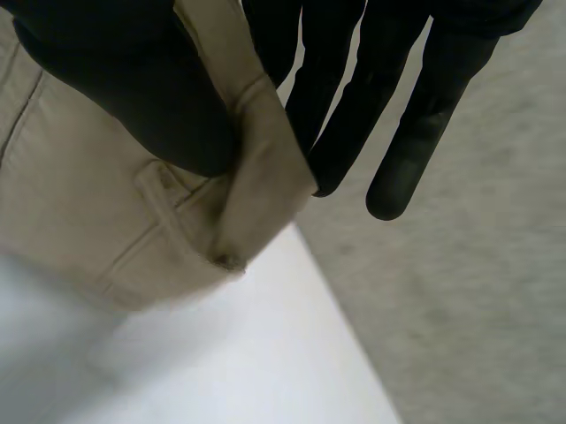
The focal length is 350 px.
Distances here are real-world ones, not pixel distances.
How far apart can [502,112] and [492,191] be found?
0.134 meters

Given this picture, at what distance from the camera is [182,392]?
1.023 feet

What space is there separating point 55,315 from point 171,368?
11.0 centimetres

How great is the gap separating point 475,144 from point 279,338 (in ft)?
1.523

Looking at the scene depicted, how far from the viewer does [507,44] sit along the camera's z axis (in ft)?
1.908

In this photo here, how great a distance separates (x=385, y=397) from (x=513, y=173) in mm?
463

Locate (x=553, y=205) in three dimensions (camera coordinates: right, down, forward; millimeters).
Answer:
(437, -6, 552)

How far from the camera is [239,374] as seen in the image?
14.95 inches

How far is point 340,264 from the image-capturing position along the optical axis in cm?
71.0

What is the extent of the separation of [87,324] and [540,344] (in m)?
0.652

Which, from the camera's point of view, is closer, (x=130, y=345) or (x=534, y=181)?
(x=130, y=345)

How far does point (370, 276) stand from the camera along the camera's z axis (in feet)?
2.235

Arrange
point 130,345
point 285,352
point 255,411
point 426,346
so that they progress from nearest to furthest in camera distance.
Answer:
point 130,345 < point 255,411 < point 285,352 < point 426,346

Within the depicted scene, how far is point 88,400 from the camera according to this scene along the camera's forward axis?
249 mm

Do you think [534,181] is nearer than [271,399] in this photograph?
No

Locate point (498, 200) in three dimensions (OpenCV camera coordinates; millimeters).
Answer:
(370, -14, 585)

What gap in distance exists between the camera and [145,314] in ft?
1.067

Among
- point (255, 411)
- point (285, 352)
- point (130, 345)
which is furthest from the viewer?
point (285, 352)

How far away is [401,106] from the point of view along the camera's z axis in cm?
65.8

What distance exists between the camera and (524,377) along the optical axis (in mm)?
567

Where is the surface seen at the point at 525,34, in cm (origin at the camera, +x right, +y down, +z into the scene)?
(40.6, -29.0, 57.1)

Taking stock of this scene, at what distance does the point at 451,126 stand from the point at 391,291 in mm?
323

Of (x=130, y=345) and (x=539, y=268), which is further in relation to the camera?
(x=539, y=268)
